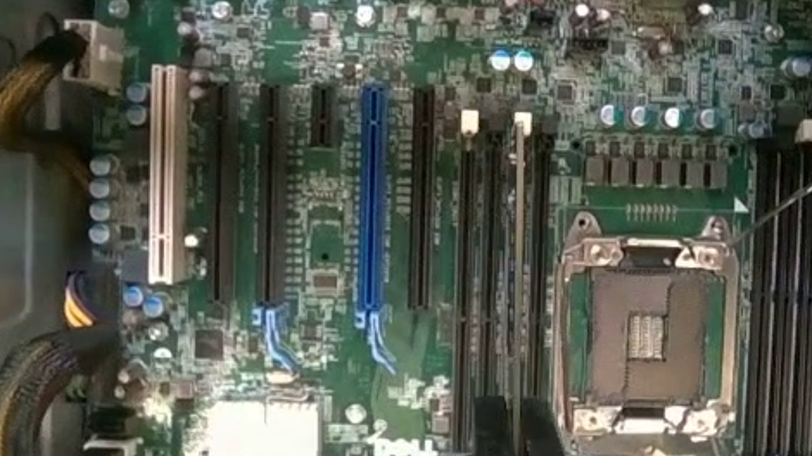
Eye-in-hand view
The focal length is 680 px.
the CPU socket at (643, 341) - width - 7.7 cm
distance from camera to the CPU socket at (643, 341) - 28.5 cm
